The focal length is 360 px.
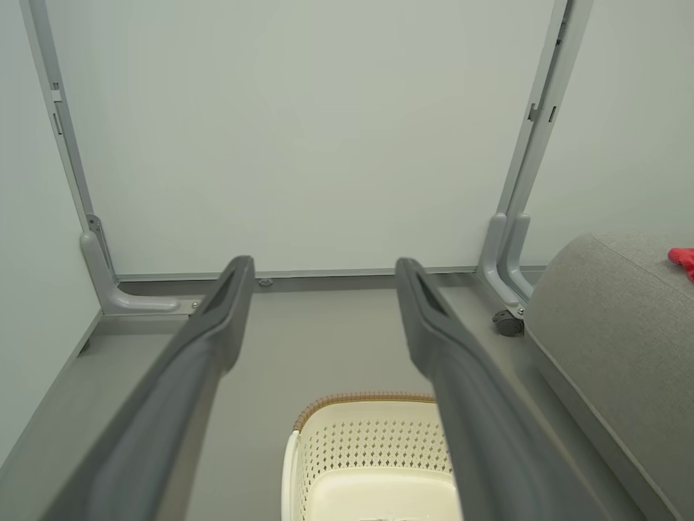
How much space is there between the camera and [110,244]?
0.75m

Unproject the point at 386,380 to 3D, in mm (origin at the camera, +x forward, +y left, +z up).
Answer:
(724, -78, -240)

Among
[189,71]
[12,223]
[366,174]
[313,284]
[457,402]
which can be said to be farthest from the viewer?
[313,284]

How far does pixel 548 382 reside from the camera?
0.69 m

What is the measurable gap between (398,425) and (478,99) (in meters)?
0.66

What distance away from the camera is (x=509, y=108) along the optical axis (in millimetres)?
788

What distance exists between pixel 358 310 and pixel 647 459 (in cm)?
57.1

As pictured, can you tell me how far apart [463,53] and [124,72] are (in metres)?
0.65

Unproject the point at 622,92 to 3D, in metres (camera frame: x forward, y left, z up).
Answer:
(0.819, -0.626, 0.383)

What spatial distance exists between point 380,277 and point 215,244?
47.1cm

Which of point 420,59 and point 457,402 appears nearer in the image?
point 457,402

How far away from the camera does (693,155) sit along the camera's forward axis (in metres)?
0.95

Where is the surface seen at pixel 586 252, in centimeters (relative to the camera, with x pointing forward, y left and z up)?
(61.7, -39.9, 1.4)

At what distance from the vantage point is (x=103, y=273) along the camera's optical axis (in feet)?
2.15

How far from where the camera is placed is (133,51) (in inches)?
22.79

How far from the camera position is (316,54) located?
0.65 m

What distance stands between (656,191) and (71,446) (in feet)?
4.74

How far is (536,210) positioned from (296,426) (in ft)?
2.67

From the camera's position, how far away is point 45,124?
1.609 feet

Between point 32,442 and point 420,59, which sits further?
point 420,59

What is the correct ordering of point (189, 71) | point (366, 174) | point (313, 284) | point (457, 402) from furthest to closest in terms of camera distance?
point (313, 284), point (366, 174), point (189, 71), point (457, 402)

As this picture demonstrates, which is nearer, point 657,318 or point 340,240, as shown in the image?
point 657,318

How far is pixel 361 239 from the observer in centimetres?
88.2
